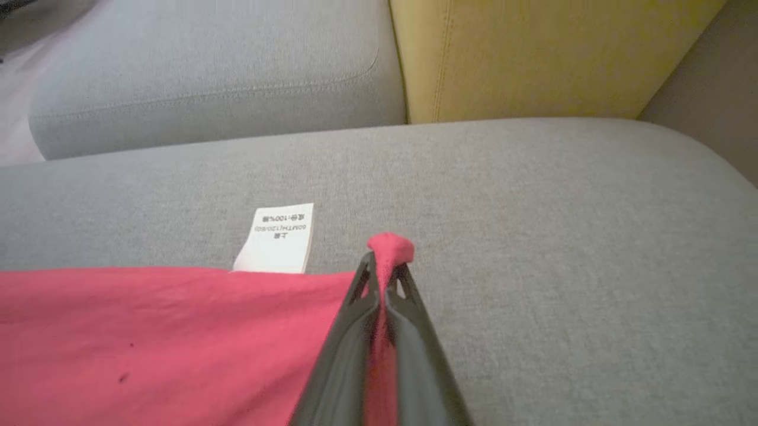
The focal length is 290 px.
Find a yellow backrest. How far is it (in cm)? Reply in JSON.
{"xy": [506, 58], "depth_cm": 30.4}
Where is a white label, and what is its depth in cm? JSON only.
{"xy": [275, 252], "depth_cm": 18.5}
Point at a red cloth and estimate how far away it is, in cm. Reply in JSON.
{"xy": [140, 345], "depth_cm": 14.3}
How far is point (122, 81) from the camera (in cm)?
36.4
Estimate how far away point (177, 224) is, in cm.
19.8
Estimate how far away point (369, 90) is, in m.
0.409
